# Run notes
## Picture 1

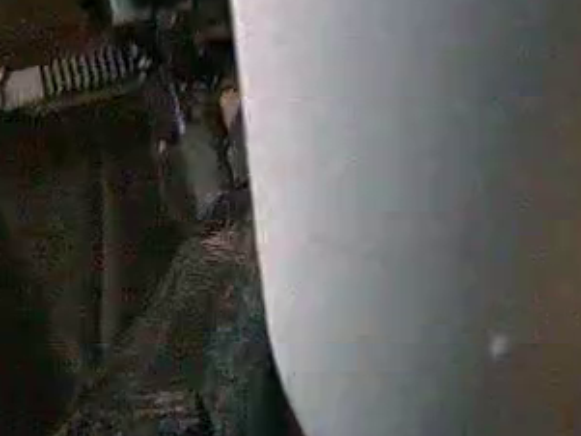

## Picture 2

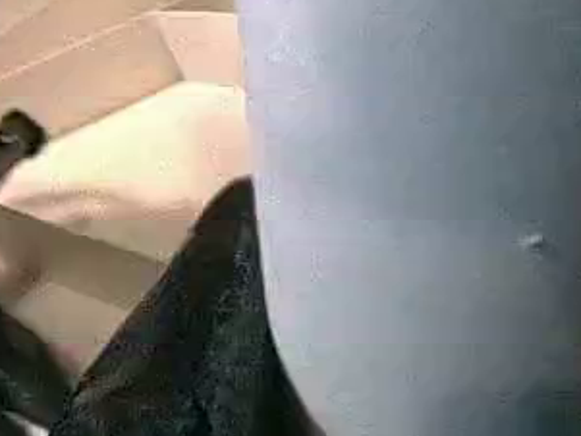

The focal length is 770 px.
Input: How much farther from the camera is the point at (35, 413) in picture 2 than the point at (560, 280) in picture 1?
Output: 0.179 meters
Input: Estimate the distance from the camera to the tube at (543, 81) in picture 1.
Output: 0.045 meters
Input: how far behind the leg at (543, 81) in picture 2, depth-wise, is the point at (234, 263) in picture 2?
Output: 0.027 meters
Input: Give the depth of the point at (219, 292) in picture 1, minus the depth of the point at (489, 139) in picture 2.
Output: 0.023 meters
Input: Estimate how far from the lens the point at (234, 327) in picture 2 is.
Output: 0.069 meters
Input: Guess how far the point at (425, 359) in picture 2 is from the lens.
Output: 0.061 meters
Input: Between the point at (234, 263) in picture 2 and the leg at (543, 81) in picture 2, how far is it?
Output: 0.037 meters
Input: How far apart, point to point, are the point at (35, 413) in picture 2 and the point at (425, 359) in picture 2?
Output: 0.195 meters
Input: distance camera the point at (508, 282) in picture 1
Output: 0.054 meters
